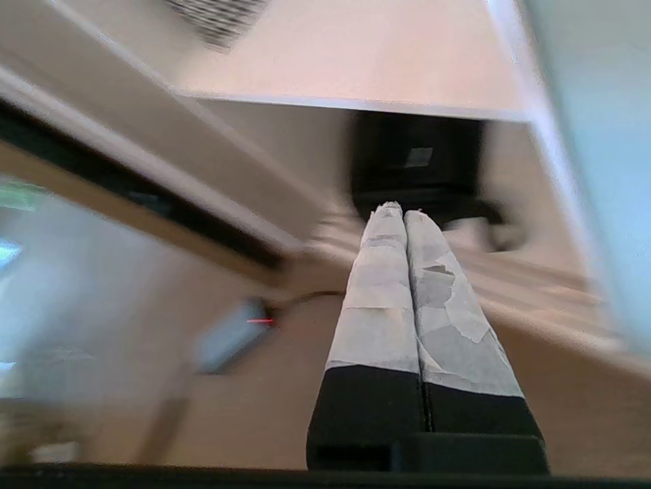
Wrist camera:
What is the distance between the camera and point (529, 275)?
Looks like 0.747 m.
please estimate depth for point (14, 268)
About 2.377 m.
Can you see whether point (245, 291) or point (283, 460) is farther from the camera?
That would be point (245, 291).
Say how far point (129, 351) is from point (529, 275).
Looks like 1.280 m.
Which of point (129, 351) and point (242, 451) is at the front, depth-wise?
It's point (242, 451).
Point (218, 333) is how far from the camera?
About 1.183 m from the camera.
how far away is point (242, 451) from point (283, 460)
It comes to 0.135 m.
